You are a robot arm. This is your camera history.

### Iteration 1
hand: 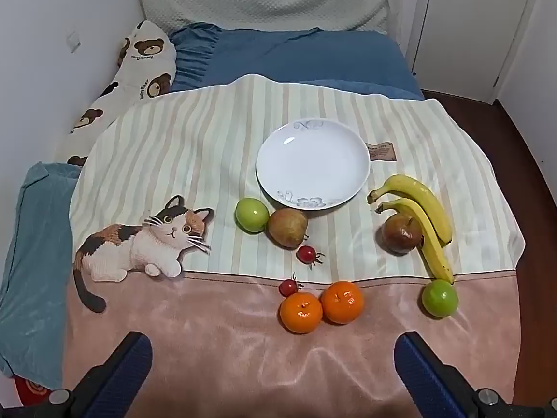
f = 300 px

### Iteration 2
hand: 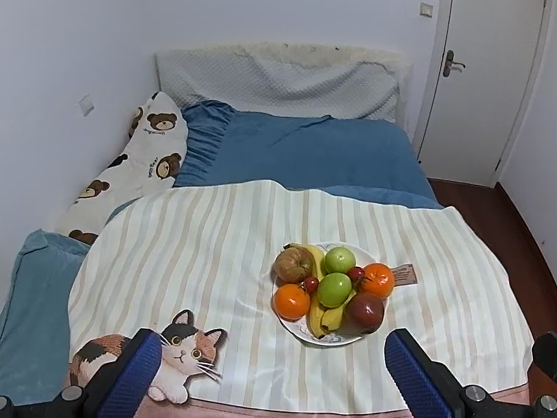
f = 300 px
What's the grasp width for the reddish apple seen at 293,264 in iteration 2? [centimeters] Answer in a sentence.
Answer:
From the image, the width of the reddish apple seen at 293,264 in iteration 2 is estimated at 7.1 cm.
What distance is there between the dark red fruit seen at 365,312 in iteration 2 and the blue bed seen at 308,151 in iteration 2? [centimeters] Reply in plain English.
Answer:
Straight-line distance, the dark red fruit seen at 365,312 in iteration 2 to the blue bed seen at 308,151 in iteration 2: 106.4 cm.
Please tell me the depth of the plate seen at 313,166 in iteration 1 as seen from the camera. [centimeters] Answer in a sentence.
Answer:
Measured from the camera, the plate seen at 313,166 in iteration 1 is 49.9 cm away.
